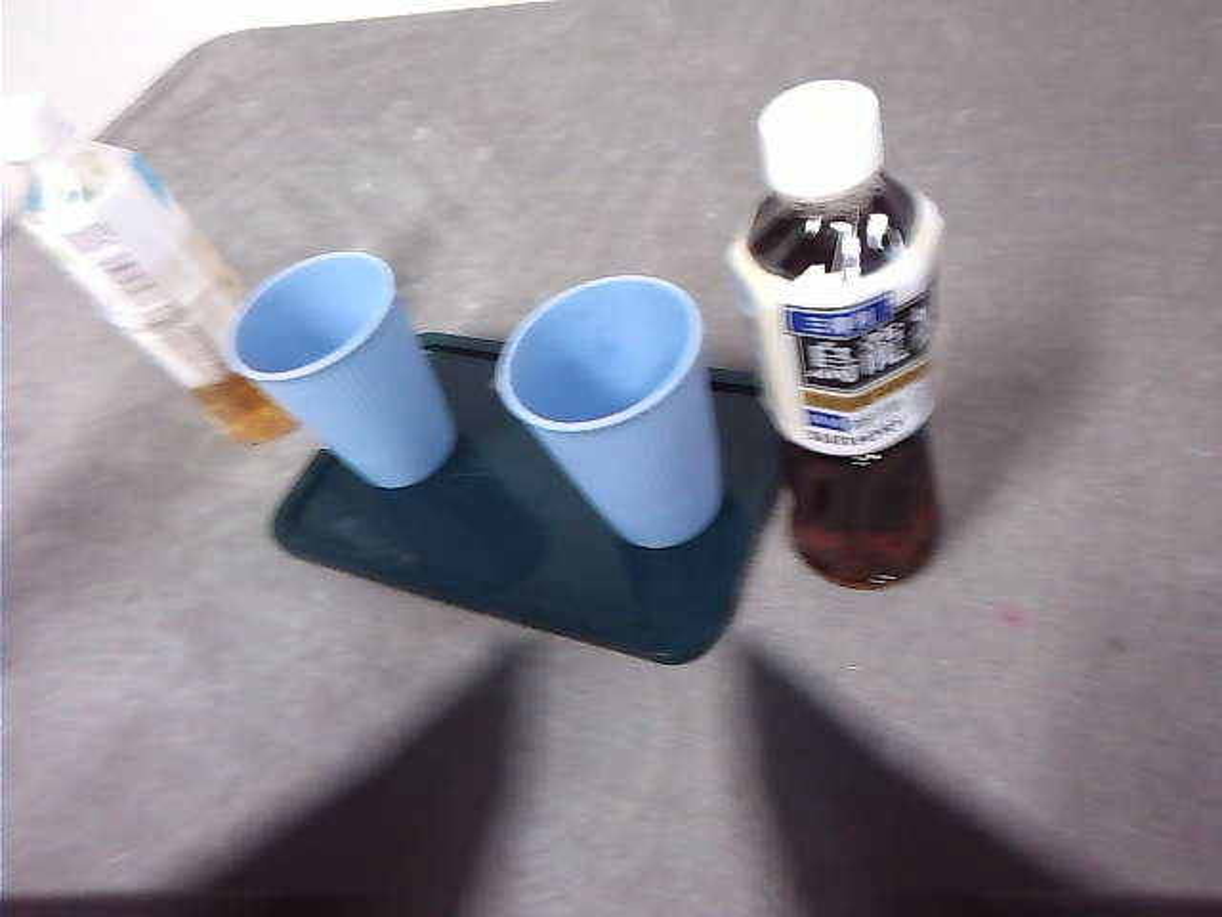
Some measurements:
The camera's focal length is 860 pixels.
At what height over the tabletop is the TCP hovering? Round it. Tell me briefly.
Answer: I'd estimate 9in.
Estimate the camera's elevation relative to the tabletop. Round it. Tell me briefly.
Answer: The camera is at 13in.
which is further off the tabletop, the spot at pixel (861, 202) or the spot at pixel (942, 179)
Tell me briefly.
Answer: The spot at pixel (861, 202) is higher.
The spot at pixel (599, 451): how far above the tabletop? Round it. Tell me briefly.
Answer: It's 3in up.
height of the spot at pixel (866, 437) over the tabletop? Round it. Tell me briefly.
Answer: It's 4in up.
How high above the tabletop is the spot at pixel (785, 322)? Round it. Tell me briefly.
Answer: Its height is 6in.
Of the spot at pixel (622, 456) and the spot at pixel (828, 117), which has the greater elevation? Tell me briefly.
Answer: It's the spot at pixel (828, 117).
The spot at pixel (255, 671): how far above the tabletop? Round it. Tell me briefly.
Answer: It's 0in up.
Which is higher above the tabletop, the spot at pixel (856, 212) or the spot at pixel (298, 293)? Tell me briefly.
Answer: It's the spot at pixel (856, 212).
